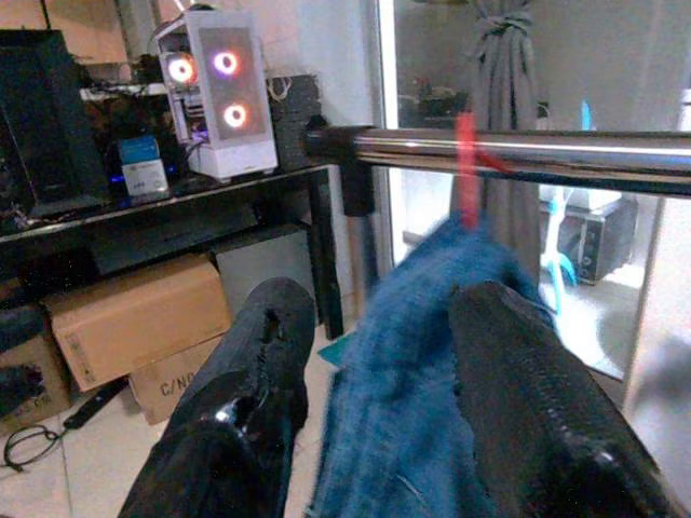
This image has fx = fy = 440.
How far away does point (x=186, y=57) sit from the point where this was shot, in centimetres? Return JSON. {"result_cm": 112.4}
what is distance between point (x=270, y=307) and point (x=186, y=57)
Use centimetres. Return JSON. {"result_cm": 123.3}
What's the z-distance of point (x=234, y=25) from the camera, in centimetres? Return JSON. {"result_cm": 108.1}
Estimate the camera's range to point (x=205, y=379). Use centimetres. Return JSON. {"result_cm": 6.6}
